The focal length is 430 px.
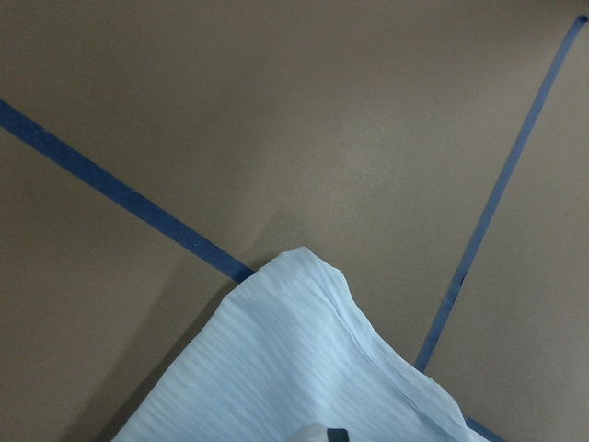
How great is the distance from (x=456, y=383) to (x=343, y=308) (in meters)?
0.11

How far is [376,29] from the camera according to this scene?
0.28m

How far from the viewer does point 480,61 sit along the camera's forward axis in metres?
0.32

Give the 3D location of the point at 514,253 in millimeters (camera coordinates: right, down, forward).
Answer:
(165, 23, 321)

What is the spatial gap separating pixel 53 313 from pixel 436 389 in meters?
0.22

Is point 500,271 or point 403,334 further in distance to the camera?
point 500,271

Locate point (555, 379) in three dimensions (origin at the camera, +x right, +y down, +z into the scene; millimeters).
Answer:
(202, 121, 331)

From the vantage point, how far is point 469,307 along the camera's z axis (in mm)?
297

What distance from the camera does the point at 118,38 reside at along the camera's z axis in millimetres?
213

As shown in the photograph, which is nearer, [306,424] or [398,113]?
[306,424]

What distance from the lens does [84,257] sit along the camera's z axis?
0.659 ft

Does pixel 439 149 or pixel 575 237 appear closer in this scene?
pixel 439 149

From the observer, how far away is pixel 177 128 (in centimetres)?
22.2

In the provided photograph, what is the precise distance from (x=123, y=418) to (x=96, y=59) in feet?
0.57

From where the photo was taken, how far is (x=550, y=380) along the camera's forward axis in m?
0.33

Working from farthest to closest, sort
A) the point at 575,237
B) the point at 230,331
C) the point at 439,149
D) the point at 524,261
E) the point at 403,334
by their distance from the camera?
the point at 575,237 > the point at 524,261 > the point at 439,149 > the point at 403,334 > the point at 230,331

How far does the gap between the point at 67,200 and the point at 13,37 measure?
78mm

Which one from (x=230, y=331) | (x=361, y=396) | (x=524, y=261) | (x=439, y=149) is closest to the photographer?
(x=230, y=331)

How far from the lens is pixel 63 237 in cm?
19.8

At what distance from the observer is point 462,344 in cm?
29.2

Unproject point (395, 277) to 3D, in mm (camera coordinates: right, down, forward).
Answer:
(64, 34, 272)

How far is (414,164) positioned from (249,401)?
7.04 inches

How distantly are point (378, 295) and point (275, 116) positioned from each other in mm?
125
